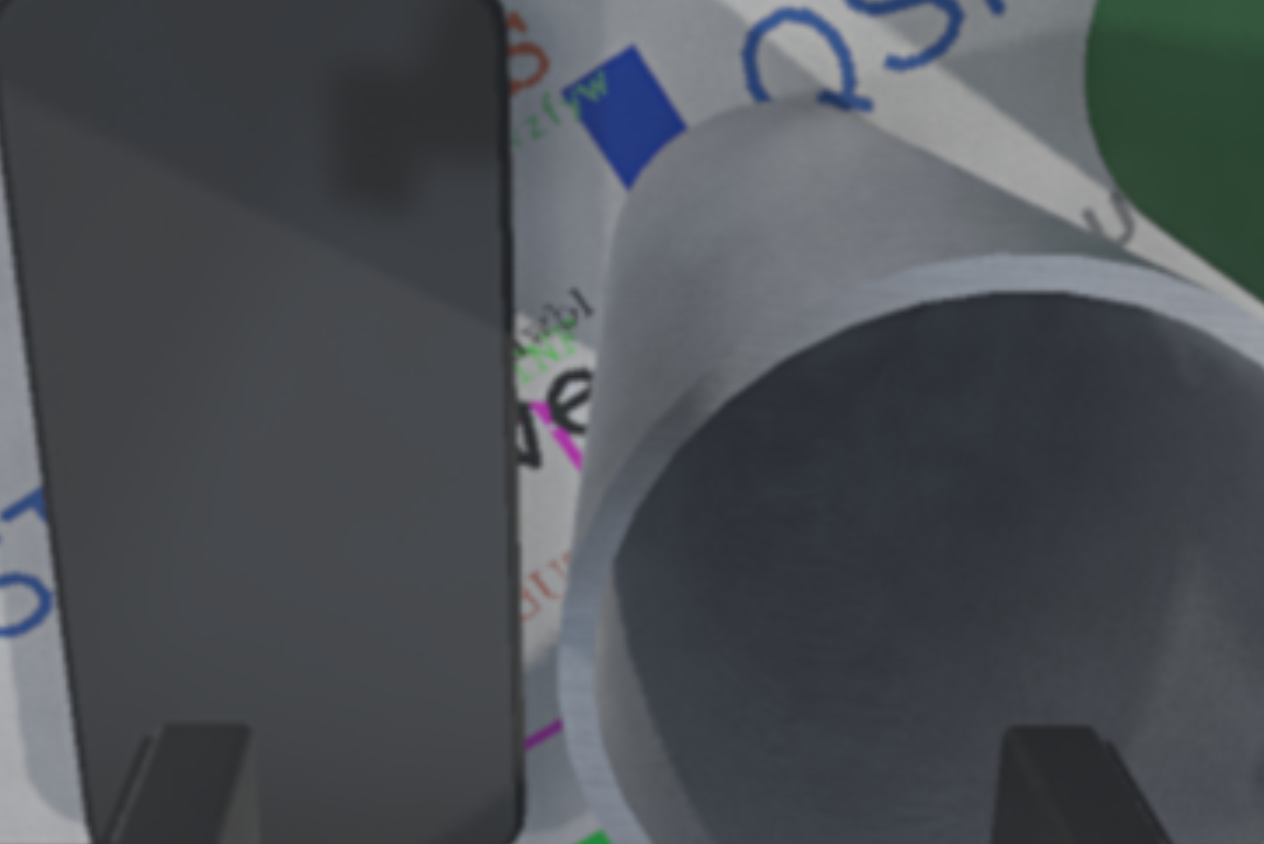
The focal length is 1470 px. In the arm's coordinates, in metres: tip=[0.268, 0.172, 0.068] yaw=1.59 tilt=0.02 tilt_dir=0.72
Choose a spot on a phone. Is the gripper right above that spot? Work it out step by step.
Phone: pixel (278, 383)
Spot straight below the gripper: (617, 735)
Error right in the picture: about -0.044 m
Error up in the picture: about -0.004 m
Picture right, in the arm's axes = (cos(yaw), sin(yaw)) = (cos(1.59), sin(1.59)) = (-0.019, 1.000)
Picture up, in the arm's axes = (-sin(yaw), cos(yaw)) = (-1.000, -0.019)
Move = error right * picture right + error up * picture up = -0.044 * (-0.019, 1.000) + (-0.004) * (-1.000, -0.019) = (0.005, -0.044) m
Target = tip + move = (0.268, 0.172) + (0.005, -0.044) = (0.273, 0.128) m
Length of the move = sqrt(0.005^2 + (-0.044)^2) = 0.044 m
Lined up (within 0.02 m)? 0.044 >= 0.02, so no
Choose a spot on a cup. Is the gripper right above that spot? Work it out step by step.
Cup: pixel (940, 548)
Spot straight below the gripper: (617, 735)
Error right in the picture: about 0.046 m
Error up in the picture: about -0.011 m (measured in the arm's xy plane; from this camera angle, the point appears above the landing spot)
Picture right, in the arm's axes = (cos(yaw), sin(yaw)) = (cos(1.59), sin(1.59)) = (-0.019, 1.000)
Picture up, in the arm's axes = (-sin(yaw), cos(yaw)) = (-1.000, -0.019)
Move = error right * picture right + error up * picture up = 0.046 * (-0.019, 1.000) + (-0.011) * (-1.000, -0.019) = (0.010, 0.046) m
Target = tip + move = (0.268, 0.172) + (0.010, 0.046) = (0.278, 0.218) m
Length of the move = sqrt(0.010^2 + 0.046^2) = 0.047 m
Lined up (within 0.02 m)? 0.047 >= 0.02, so no
